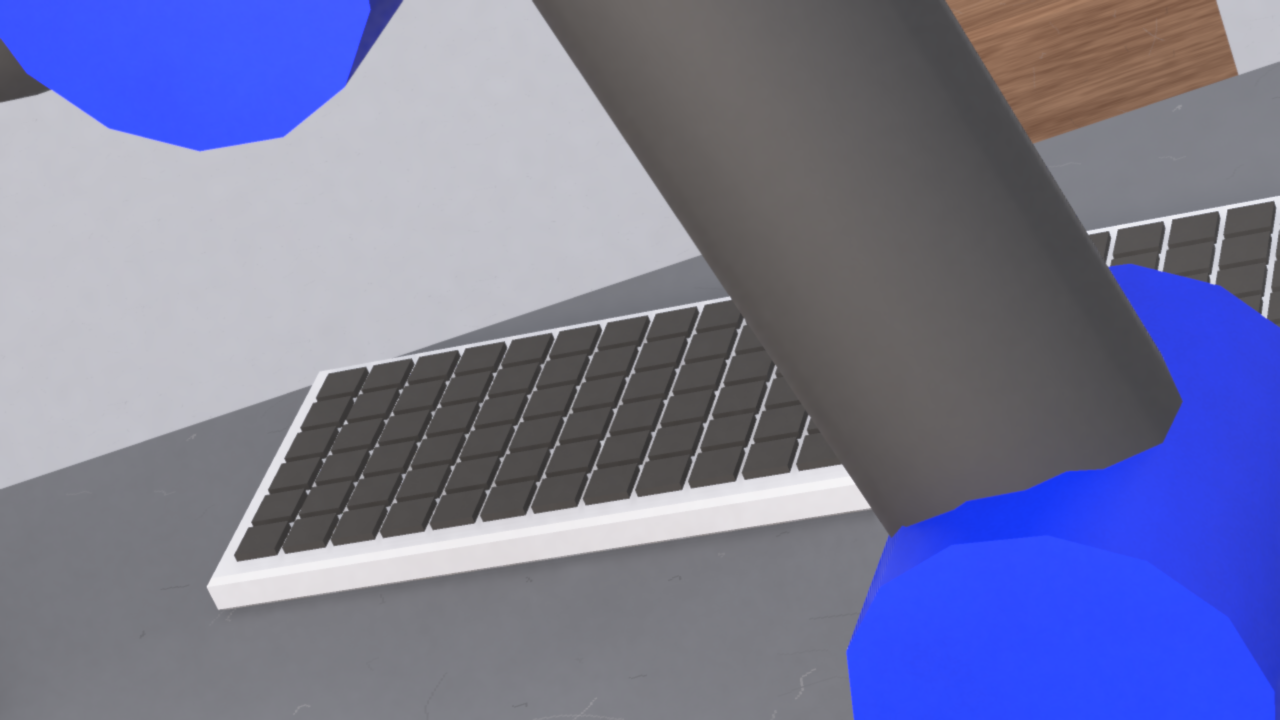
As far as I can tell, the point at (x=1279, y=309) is 1.079m from the camera.
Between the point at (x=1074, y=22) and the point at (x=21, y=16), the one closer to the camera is the point at (x=21, y=16).
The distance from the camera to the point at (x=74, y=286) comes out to 3.328m.
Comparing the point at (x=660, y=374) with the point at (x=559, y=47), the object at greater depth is the point at (x=559, y=47).
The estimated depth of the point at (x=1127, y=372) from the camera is 0.659m.
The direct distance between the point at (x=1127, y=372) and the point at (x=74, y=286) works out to 2.747m.
